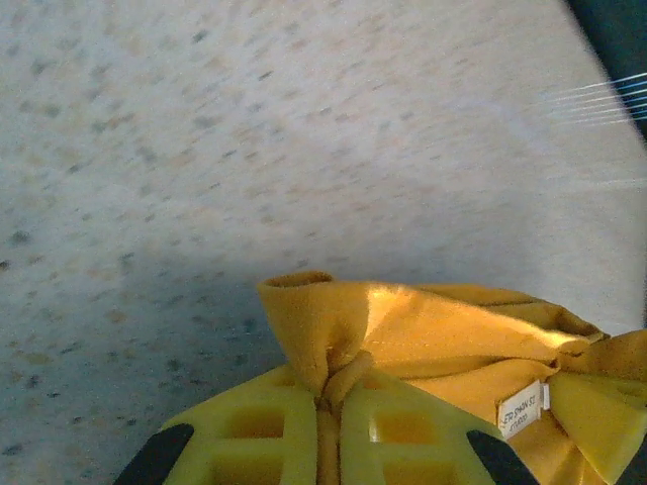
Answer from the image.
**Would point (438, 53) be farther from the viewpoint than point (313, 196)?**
Yes.

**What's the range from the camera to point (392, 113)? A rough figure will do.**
Approx. 18 cm.

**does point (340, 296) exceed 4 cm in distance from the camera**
Yes.

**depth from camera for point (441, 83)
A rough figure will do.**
Approx. 20 cm.

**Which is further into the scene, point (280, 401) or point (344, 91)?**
Point (344, 91).

